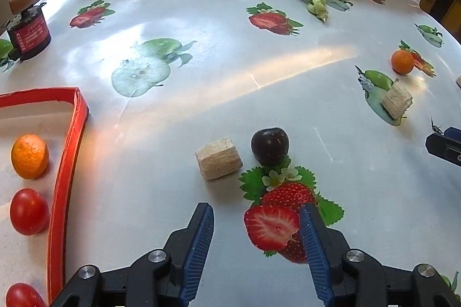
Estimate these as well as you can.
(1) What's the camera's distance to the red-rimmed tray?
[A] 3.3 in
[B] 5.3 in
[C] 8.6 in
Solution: B
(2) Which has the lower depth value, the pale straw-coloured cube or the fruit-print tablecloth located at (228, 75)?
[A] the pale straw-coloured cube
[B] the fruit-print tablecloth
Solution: A
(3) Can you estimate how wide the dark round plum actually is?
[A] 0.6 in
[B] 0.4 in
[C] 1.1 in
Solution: C
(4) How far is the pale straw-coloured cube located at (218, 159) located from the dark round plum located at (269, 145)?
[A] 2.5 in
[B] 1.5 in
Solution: B
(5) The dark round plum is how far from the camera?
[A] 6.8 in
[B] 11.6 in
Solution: A
